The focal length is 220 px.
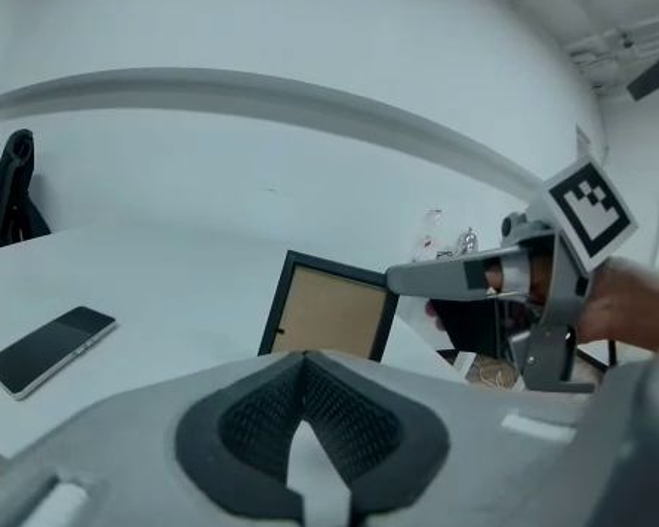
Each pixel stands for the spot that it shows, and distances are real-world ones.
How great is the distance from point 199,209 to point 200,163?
0.766 feet

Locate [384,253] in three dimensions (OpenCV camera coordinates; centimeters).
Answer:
(31.3, -5.3, 126.8)

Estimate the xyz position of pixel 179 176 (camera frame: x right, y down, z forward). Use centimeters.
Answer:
(-74.5, -43.2, 92.4)

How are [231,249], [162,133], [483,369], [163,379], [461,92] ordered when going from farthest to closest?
[483,369] → [461,92] → [162,133] → [231,249] → [163,379]

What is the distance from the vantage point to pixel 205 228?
1021mm

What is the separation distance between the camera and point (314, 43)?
2.455 ft

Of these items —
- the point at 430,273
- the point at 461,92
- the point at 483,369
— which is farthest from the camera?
the point at 483,369

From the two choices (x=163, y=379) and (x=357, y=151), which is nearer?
(x=163, y=379)

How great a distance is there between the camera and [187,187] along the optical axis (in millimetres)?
948

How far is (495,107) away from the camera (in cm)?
101.8

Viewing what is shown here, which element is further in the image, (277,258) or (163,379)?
(277,258)

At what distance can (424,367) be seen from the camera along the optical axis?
12.70 inches

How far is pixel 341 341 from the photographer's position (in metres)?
0.184

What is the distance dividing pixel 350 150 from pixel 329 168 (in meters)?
0.146

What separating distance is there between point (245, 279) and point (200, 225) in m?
0.704

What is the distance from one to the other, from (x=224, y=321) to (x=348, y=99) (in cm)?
106.8

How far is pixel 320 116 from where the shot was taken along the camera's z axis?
988 mm

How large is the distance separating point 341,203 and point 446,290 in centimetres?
104.1

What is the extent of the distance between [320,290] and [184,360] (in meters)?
0.194

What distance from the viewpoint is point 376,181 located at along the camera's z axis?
114.2 cm

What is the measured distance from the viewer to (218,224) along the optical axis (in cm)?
103.4

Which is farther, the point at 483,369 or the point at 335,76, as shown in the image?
the point at 483,369

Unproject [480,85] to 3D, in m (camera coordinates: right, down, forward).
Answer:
(0.914, -1.014, 0.961)
